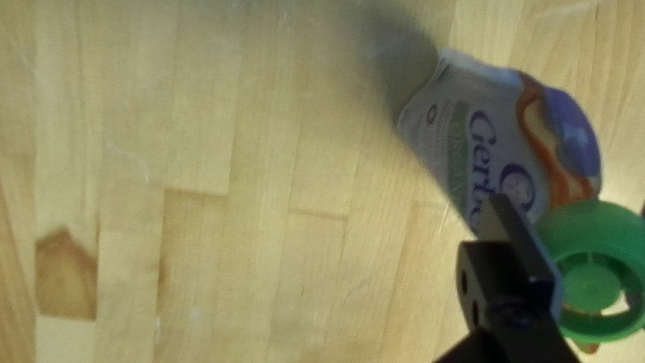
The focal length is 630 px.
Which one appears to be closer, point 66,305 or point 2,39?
point 2,39

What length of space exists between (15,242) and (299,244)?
130mm

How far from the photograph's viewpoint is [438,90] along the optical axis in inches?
9.85

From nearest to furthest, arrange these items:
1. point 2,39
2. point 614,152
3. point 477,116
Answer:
1. point 477,116
2. point 2,39
3. point 614,152

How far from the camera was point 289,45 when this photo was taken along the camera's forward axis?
26.5 centimetres

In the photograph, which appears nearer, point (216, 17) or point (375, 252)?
point (216, 17)

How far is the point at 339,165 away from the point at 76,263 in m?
0.13

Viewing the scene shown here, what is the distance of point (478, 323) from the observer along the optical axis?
0.429 feet

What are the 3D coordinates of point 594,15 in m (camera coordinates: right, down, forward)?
(0.116, -0.071, 0.267)

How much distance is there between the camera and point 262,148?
0.28 meters

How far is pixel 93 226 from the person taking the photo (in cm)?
28.8

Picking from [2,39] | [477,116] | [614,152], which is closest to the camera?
[477,116]

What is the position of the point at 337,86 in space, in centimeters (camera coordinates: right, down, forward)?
(0.7, -4.1, 27.2)

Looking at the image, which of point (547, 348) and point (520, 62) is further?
point (520, 62)

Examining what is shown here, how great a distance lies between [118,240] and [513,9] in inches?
7.99

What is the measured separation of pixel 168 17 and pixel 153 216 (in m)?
0.09

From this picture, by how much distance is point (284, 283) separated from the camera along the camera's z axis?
0.30 meters

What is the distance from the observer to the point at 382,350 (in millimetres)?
318

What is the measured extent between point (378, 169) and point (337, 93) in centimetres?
4.0

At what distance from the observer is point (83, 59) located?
26.3 centimetres

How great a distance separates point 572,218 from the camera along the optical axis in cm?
14.7

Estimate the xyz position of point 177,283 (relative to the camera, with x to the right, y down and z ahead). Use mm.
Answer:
(-69, 49, 300)

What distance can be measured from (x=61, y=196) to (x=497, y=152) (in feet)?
0.64
